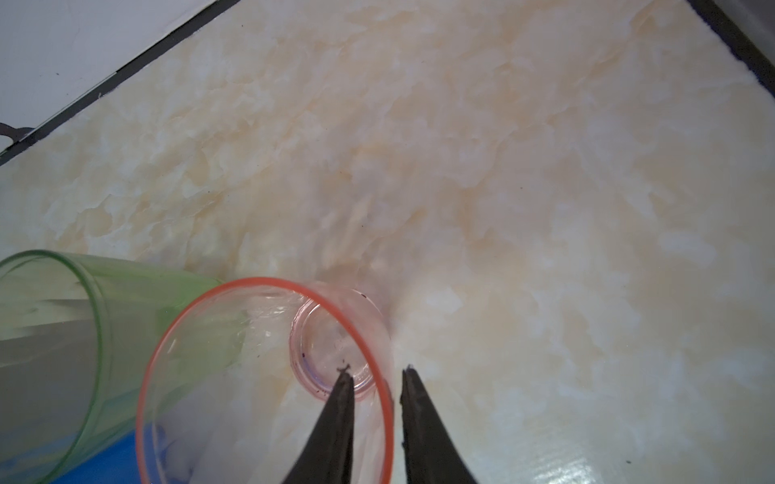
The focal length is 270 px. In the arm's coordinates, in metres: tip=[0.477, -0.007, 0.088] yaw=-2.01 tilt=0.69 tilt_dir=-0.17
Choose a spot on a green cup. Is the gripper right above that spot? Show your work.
Green cup: pixel (63, 335)
Where the gripper would land: (399, 343)
Error right in the image ≈ -0.170 m
Error up in the image ≈ 0.009 m
Image right, in the arm's axes = (cos(yaw), sin(yaw)) = (cos(-2.01), sin(-2.01)) = (-0.425, -0.905)
Image up, in the arm's axes = (-sin(yaw), cos(yaw)) = (0.905, -0.425)
Move = error right × image right + error up × image up = -0.170 × (-0.425, -0.905) + 0.009 × (0.905, -0.425) = (0.080, 0.150) m
Target = tip + move = (0.477, -0.007) + (0.080, 0.150) = (0.557, 0.143) m
Length of the move = √(0.080² + 0.150²) = 0.170 m
Lined up (within 0.02 m)? 0.170 ≥ 0.02, so no
